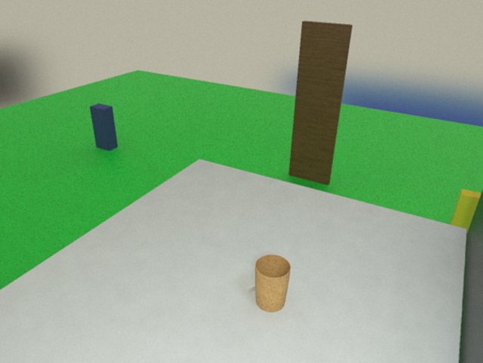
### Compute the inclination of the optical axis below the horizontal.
28 degrees

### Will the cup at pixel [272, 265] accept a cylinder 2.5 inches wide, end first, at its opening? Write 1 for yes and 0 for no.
1

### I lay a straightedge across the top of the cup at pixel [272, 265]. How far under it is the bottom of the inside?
4.6 inches

